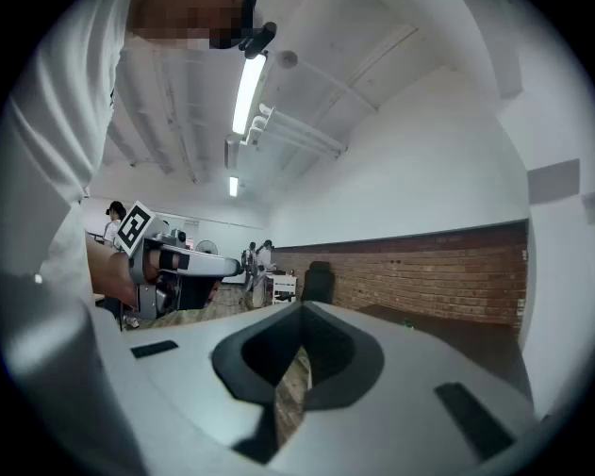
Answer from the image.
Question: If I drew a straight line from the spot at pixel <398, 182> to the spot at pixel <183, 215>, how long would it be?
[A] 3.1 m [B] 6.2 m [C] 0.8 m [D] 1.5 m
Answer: B

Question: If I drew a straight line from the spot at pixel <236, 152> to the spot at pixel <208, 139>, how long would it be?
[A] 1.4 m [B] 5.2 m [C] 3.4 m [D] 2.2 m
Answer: A

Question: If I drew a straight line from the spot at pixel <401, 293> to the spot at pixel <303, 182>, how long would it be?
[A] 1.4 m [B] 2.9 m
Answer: B

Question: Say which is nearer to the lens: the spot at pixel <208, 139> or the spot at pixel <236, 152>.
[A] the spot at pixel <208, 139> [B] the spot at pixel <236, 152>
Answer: B

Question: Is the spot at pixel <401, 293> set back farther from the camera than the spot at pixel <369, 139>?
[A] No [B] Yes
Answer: A

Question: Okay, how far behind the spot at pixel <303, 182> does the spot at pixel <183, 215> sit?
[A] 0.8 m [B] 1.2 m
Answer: B

